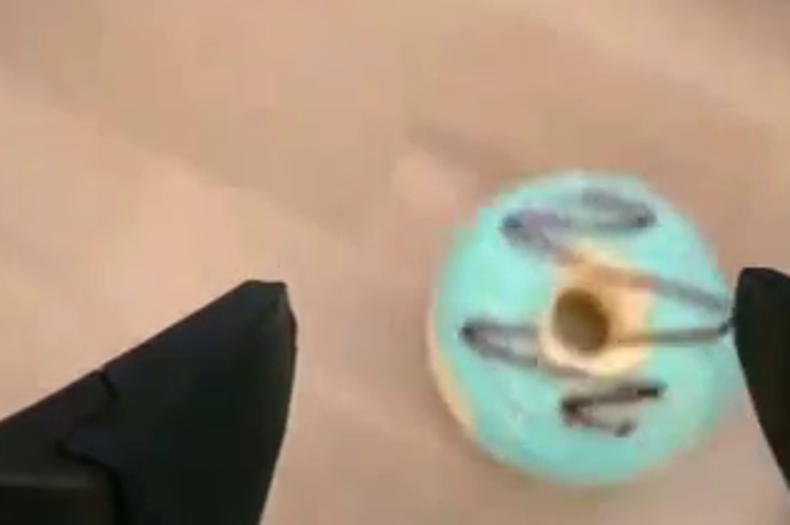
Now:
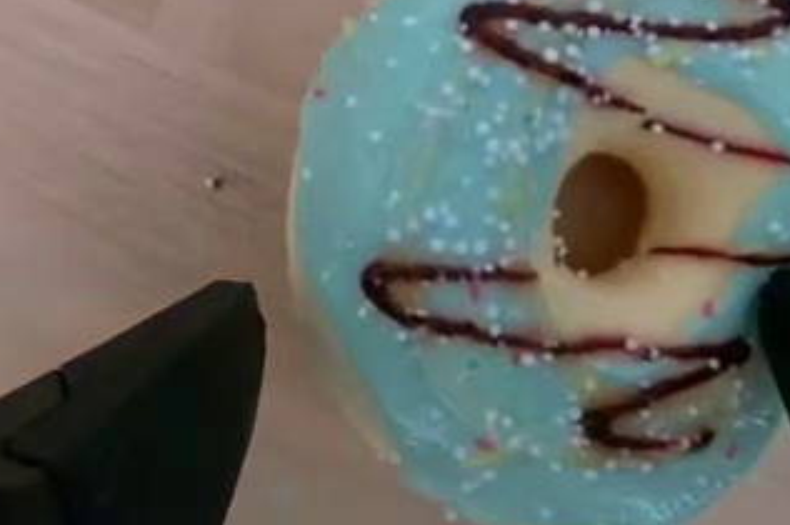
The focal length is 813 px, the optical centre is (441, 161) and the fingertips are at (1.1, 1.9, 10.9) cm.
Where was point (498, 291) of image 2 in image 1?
[519, 337]
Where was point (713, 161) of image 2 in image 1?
[627, 289]
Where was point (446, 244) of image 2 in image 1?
[496, 318]
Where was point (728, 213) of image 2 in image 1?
[640, 315]
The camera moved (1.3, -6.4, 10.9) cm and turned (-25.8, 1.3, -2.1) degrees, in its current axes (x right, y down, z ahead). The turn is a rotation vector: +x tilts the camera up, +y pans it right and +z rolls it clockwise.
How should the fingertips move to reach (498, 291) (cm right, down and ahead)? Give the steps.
Match in image 1: (519, 337)
Lens distortion: small
Without the rotation = (519, 337) rotated by (25.8, -1.3, 2.1) degrees = (501, -33)
Disparity in y = -33 − 291 = -324 px
Pixels from centre = -33 − 161 = -194 px
Depth = (focal length × move down − pixels from centre × move ahead) / disparity = (813 × (-6.4) − (-194) × 10.9) / (-324) = (-5203.2 − (-2114.6)) / (-324) = -3088.6 / (-324) = 9.5 cm
Right of the camera = (x − centre x) × depth / focal length = (498 − 441) × 9.5 / 813 = 0.7 cm
Down from the camera = (y − centre y) × depth / focal length = (291 − 161) × 9.5 / 813 = 1.5 cm
From the fingertips = (right, down, depth) − fingertips = (0.7, 1.5, 9.5) − (1.1, 1.9, 10.9) = (-0.4, -0.4, -1.4) cm
Between the fingers? yes
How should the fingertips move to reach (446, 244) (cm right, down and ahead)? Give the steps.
Match in image 1: (496, 318)
Lens distortion: small
Without the rotation = (496, 318) rotated by (25.8, -1.3, 2.1) degrees = (479, -53)
Disparity in y = -53 − 244 = -297 px
Pixels from centre = -53 − 161 = -214 px
Depth = (focal length × move down − pixels from centre × move ahead) / disparity = (813 × (-6.4) − (-214) × 10.9) / (-297) = (-5203.2 − (-2332.6)) / (-297) = -2870.6 / (-297) = 9.7 cm
Right of the camera = (x − centre x) × depth / focal length = (446 − 441) × 9.7 / 813 = 0.1 cm
Down from the camera = (y − centre y) × depth / focal length = (244 − 161) × 9.7 / 813 = 1.0 cm
From the fingertips = (right, down, depth) − fingertips = (0.1, 1.0, 9.7) − (1.1, 1.9, 10.9) = (-1.0, -0.9, -1.2) cm
Between the fingers? maybe
